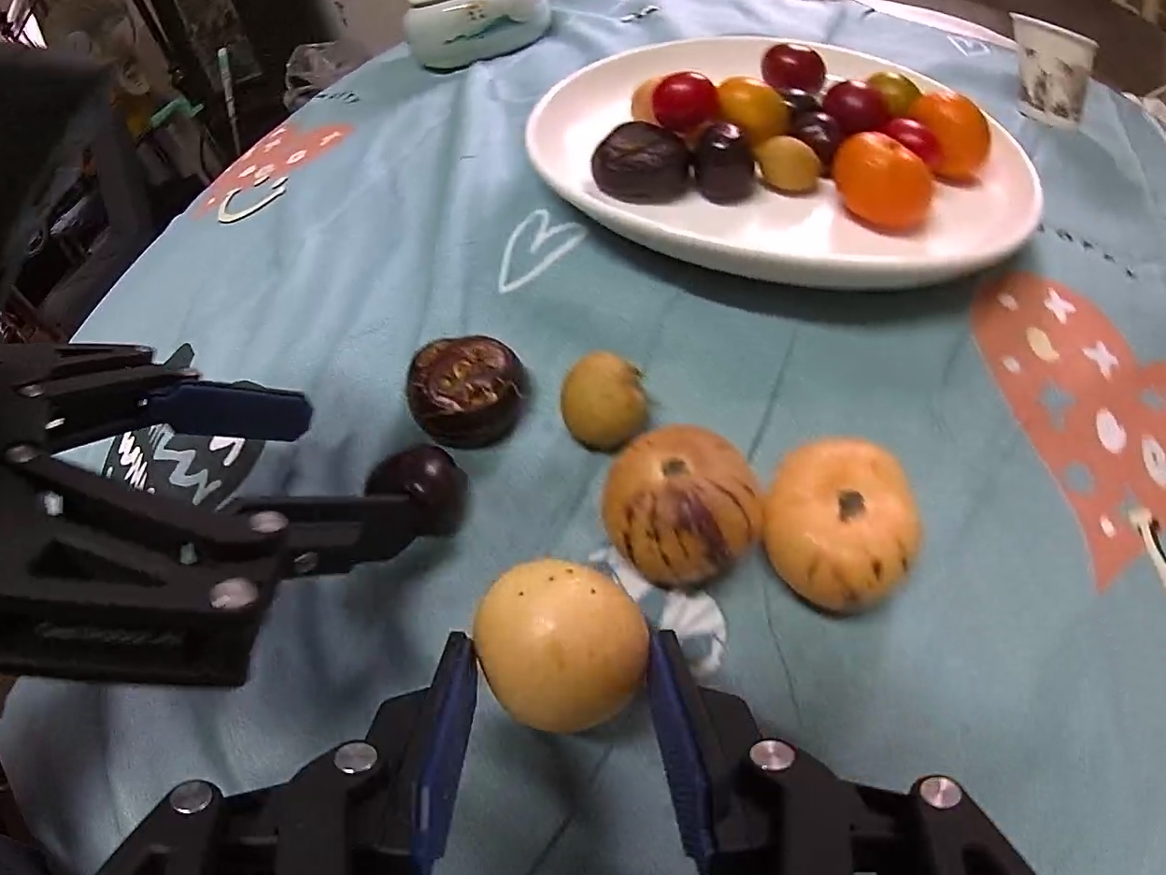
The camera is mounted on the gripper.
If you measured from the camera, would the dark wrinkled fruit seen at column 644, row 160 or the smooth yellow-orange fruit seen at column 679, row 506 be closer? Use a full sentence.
Between the dark wrinkled fruit seen at column 644, row 160 and the smooth yellow-orange fruit seen at column 679, row 506, the lens is nearest to the smooth yellow-orange fruit.

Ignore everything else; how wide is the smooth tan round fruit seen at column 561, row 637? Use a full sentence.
Width-wise, the smooth tan round fruit seen at column 561, row 637 comes in at 3.3 cm.

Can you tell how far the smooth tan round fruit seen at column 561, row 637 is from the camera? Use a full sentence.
The smooth tan round fruit seen at column 561, row 637 sits 10.6 cm from the camera.

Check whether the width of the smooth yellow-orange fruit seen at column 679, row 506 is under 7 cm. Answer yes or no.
yes

